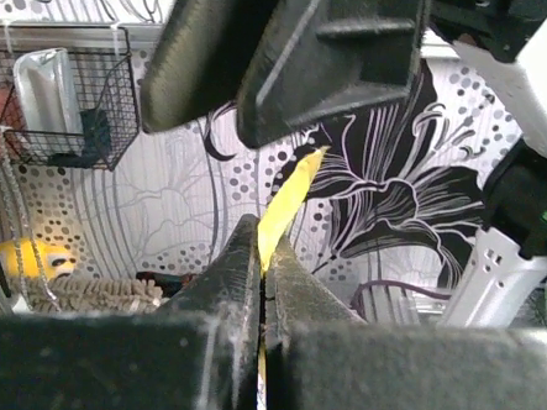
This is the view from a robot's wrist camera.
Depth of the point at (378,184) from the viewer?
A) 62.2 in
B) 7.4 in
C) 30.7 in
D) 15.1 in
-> C
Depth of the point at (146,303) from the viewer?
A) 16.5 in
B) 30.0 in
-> B
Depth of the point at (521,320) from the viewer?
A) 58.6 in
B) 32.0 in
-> B
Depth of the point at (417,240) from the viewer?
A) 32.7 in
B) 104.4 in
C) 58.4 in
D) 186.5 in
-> A
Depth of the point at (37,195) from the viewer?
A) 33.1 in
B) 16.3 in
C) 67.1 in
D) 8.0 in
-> A
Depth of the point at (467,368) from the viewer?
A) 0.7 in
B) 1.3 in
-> B
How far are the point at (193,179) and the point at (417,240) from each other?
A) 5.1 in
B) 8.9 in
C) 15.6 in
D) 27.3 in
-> C
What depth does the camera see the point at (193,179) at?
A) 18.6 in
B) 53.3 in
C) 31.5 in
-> C
